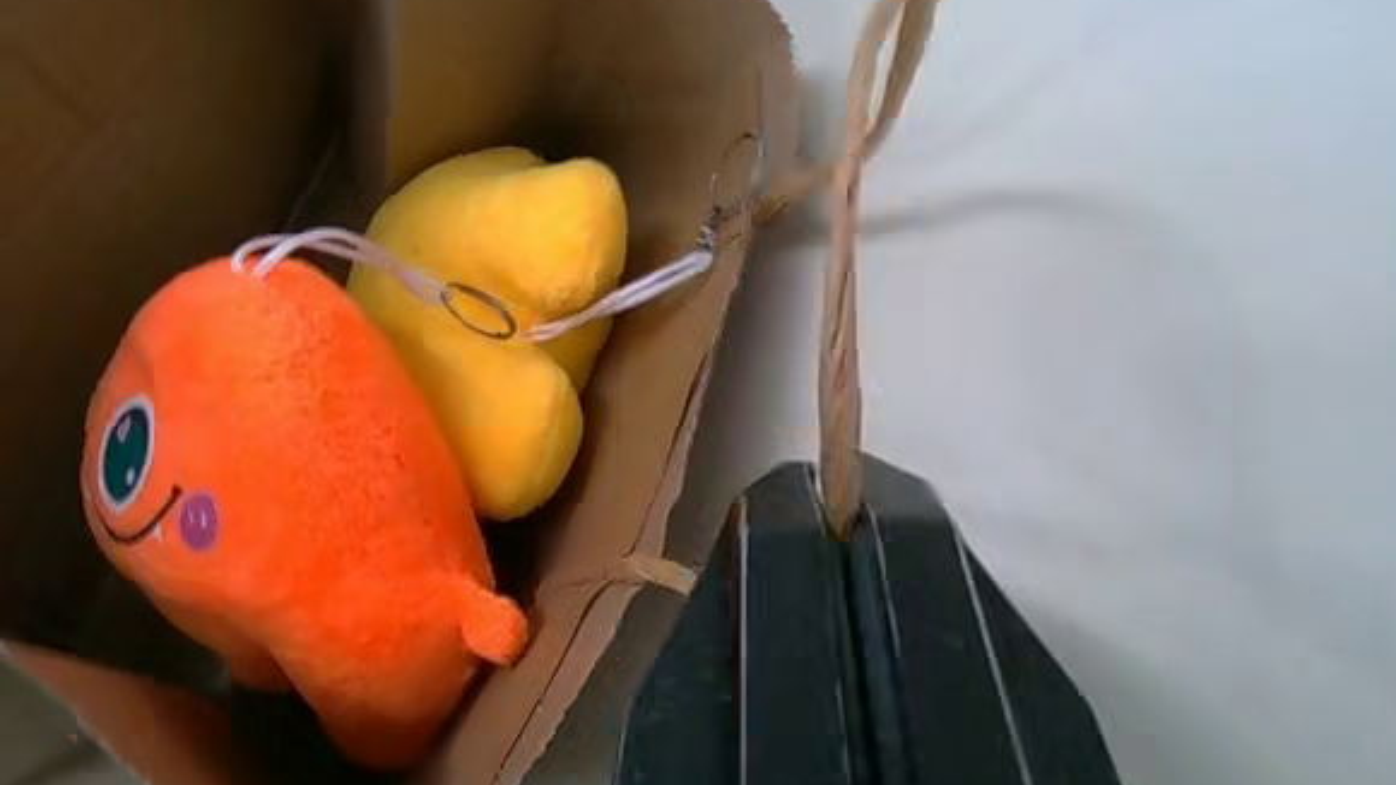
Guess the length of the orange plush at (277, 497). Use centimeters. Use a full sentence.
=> The physical length of the orange plush at (277, 497) comes to roughly 8.8 centimeters.
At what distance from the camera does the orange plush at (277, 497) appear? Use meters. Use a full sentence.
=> The estimated depth of the orange plush at (277, 497) from the camera is 0.157 meters.
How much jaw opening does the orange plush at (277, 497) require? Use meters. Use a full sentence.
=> In reality, the orange plush at (277, 497) is 0.057 meters wide.
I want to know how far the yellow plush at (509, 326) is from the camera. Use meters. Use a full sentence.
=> In camera coordinates, the yellow plush at (509, 326) has a depth of 0.189 meters.
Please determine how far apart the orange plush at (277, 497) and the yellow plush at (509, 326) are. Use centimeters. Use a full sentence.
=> From the orange plush at (277, 497) to the yellow plush at (509, 326) it is 5.3 centimeters.
